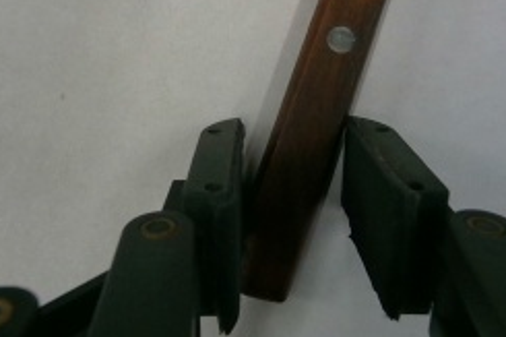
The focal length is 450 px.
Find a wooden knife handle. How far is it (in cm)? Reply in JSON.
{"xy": [296, 170], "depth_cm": 9.9}
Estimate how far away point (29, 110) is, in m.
0.111
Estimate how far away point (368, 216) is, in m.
0.082
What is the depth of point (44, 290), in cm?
11.3
